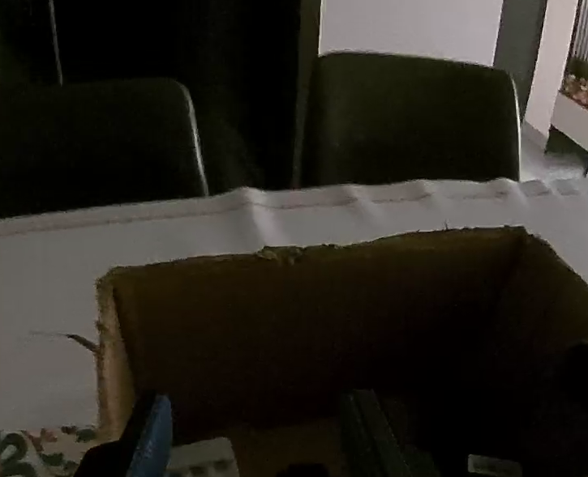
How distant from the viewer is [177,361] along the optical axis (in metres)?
0.25

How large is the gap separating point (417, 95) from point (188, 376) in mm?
639

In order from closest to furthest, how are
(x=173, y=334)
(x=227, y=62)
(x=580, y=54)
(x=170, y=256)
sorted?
1. (x=173, y=334)
2. (x=170, y=256)
3. (x=227, y=62)
4. (x=580, y=54)

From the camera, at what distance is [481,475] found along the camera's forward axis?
0.816 ft

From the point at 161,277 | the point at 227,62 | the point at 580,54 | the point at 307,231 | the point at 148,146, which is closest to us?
the point at 161,277

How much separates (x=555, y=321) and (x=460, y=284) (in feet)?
0.20

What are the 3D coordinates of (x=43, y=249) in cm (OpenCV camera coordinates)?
(-25.5, 0.8, 46.5)

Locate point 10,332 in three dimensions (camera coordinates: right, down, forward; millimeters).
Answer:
(-240, 77, 368)

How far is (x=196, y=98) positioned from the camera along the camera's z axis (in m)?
1.48

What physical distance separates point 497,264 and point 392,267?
0.07 m

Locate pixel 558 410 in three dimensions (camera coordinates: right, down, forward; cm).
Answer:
(14.9, 9.2, 23.9)

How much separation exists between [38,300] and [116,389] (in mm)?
276

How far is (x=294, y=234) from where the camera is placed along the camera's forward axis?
20.05 inches

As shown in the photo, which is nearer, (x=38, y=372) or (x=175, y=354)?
(x=175, y=354)

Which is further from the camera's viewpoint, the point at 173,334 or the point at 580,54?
the point at 580,54

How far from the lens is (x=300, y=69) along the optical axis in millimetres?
1326

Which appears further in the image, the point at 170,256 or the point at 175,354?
the point at 170,256

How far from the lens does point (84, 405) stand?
1.045ft

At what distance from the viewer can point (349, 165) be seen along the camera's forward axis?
761mm

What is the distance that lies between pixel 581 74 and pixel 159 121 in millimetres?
2700

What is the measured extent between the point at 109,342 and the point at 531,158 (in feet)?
9.02

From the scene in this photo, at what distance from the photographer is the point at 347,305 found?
25.6 centimetres

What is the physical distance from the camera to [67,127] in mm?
550
